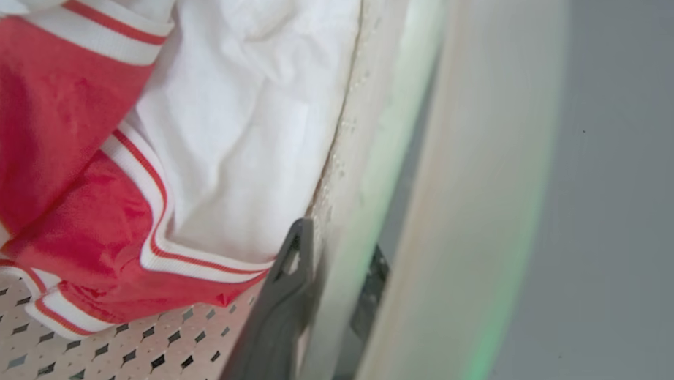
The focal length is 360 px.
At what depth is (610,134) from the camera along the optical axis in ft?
1.284

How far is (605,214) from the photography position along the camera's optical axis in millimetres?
390

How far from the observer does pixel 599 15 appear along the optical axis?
38.8cm

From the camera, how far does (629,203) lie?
0.390m

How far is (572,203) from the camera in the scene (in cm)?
39.1

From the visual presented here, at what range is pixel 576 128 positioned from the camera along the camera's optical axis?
0.391 m

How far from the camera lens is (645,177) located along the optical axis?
0.391 metres

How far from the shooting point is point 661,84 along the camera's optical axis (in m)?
0.389

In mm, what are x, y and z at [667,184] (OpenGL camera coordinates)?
(354, 6, -390)

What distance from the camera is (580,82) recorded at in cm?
39.0
